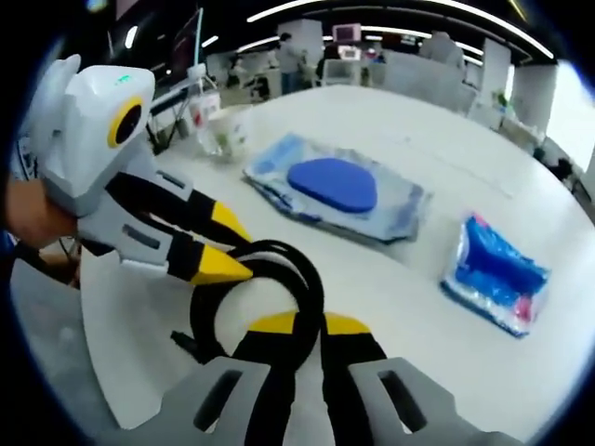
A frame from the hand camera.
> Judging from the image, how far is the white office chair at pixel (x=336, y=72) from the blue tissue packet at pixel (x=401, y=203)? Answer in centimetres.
267.4 centimetres
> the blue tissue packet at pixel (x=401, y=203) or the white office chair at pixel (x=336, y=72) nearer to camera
the blue tissue packet
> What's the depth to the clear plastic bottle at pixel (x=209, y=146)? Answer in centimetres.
31.3 centimetres
